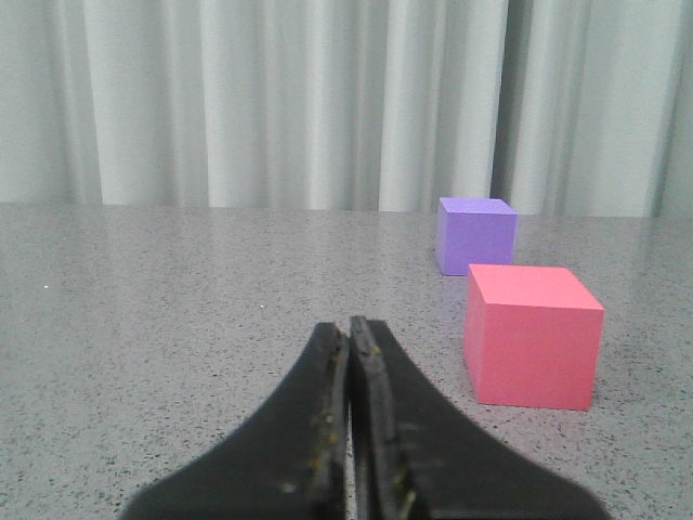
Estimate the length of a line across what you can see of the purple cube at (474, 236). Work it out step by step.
Real size ≈ 6.7 cm
Endpoints: (438, 235), (513, 238)
Size in pixels = √((513 - 438)² + (238 - 235)²) = 75 px
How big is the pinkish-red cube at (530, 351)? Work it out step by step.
Real size ≈ 8.1 cm
Endpoints: (527, 405), (537, 267)
Size in pixels = √((537 - 527)² + (405 - 267)²) = 138 px
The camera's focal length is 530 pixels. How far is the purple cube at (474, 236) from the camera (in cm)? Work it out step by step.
Depth = focal length · real size / size in pixels = 530 · 6.7 / 75 = 47.3 cm
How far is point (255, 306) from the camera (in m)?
0.411
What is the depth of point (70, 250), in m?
0.535
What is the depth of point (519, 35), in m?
0.669
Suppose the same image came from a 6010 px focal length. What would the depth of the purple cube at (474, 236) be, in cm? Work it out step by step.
Depth = focal length · real size / size in pixels = 6010 · 6.7 / 75 = 536.9 cm
